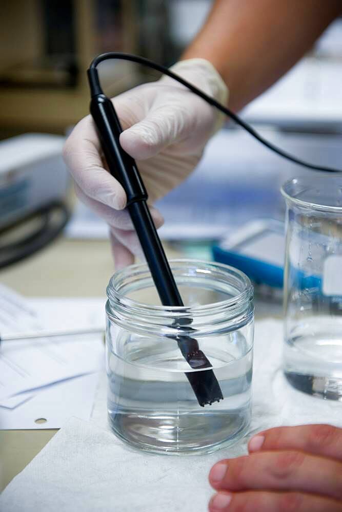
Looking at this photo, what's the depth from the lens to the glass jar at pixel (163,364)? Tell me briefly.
Around 44 cm.
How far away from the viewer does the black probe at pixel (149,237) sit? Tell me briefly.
About 46 cm from the camera.
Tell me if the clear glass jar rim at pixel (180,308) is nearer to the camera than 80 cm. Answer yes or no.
yes
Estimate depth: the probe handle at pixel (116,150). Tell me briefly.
Somewhere near 48 cm.
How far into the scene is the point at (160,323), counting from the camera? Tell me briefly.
I'd say 42 cm.
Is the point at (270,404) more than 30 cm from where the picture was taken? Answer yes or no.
yes
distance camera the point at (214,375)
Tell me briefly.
43 cm, roughly.
